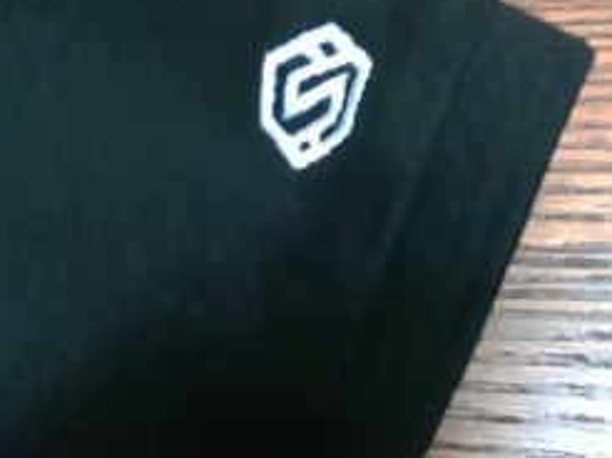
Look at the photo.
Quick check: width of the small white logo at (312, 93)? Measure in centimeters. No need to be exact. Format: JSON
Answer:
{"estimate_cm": 2}
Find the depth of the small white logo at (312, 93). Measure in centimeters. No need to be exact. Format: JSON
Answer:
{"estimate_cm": 11}
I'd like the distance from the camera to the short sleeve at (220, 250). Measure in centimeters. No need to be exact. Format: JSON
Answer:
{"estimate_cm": 11}
